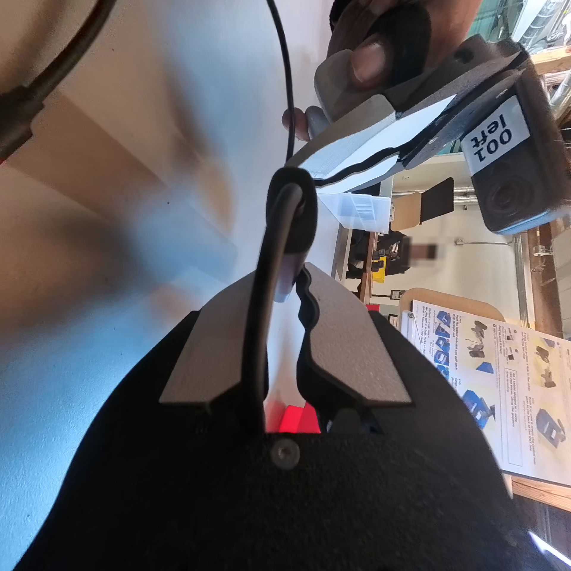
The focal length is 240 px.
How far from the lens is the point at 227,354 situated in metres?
0.08

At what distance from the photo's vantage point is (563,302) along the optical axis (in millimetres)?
2609

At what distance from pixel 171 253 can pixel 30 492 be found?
9.9cm

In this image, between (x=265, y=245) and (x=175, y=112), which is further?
(x=175, y=112)

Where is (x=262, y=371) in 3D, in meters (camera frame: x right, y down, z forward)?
(-0.007, 0.025, 0.068)

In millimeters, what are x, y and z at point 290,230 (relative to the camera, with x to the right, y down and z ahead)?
(1, -17, 73)

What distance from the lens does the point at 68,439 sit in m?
0.09

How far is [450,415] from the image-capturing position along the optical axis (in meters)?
0.06

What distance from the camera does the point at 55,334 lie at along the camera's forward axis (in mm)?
82

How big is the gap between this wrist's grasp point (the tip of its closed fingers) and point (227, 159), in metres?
0.08

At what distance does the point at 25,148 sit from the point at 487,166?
24.2 cm

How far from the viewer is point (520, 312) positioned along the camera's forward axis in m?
3.86

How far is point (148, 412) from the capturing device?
61mm

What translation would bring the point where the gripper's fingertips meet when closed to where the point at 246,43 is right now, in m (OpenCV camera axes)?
(-0.027, -0.158, 0.021)

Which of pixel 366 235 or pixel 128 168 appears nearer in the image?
pixel 128 168

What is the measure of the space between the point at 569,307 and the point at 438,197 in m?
2.11

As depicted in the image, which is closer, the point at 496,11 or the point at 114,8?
the point at 114,8

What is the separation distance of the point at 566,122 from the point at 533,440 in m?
5.15

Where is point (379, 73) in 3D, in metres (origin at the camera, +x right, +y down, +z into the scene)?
(0.046, -0.104, 0.117)

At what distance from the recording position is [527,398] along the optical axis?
481 millimetres

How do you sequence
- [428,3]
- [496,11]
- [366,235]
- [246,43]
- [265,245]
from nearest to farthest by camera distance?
[265,245], [428,3], [246,43], [366,235], [496,11]

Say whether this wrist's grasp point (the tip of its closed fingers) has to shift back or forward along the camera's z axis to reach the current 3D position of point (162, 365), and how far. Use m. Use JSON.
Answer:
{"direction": "back", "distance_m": 0.072}

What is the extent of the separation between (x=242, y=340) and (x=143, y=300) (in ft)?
0.20

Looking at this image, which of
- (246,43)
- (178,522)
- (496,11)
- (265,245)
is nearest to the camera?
(178,522)

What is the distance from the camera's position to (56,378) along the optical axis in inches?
3.28

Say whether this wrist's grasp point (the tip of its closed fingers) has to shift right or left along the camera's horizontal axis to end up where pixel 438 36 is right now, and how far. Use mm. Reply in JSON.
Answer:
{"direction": "right", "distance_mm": 78}
